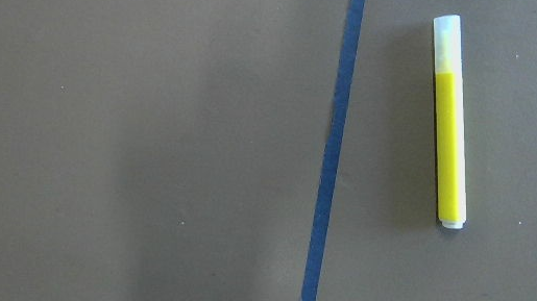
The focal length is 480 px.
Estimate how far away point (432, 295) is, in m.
0.311
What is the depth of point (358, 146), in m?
0.318
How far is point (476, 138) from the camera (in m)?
0.307
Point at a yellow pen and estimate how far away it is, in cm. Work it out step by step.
Location: (448, 124)
Opposite edges: (446, 16), (452, 228)
Size in the image = √((452 - 446)² + (228 - 16)²) = 212 px
Real size ≈ 13.3 cm
Distance = focal length × real size / size in the image = 480 × 13.3 / 212 = 30.1 cm
